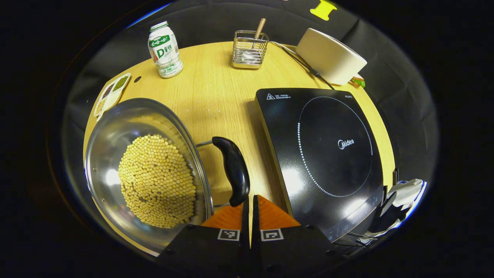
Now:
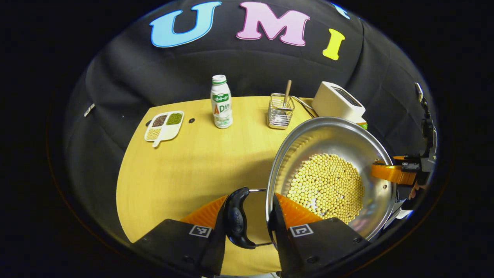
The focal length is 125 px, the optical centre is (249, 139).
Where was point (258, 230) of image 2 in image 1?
hidden
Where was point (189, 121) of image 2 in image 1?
[134, 81]
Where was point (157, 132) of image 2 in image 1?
[103, 102]
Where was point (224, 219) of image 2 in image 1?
on the gripper
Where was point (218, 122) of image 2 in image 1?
[161, 70]
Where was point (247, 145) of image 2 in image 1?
[196, 94]
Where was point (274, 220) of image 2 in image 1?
on the gripper
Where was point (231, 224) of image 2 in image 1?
on the gripper
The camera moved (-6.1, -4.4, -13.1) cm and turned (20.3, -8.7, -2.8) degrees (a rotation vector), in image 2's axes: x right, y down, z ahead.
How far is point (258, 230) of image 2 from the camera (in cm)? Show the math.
Match in image 1: hidden, so can't triangulate
Depth ≈ 22.1 cm
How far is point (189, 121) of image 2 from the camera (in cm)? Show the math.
Match in image 1: (134, 81)
Lens distortion: too large to triangulate
Depth ≈ 45.6 cm
